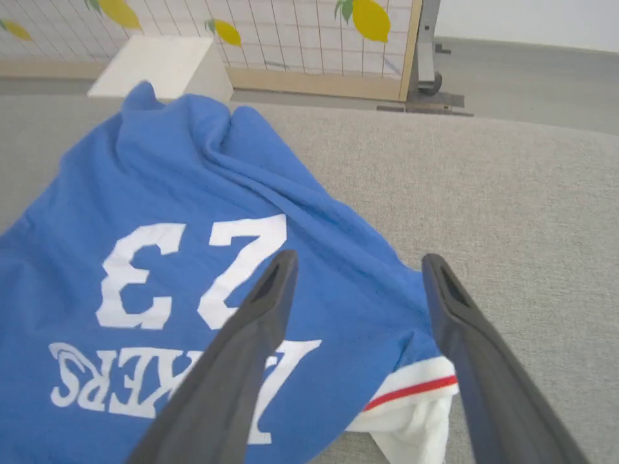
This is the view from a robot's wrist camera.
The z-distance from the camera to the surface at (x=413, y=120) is 0.318 m.
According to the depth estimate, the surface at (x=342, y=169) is 0.279 m from the camera.
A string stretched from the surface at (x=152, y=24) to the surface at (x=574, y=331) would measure 0.971 m.
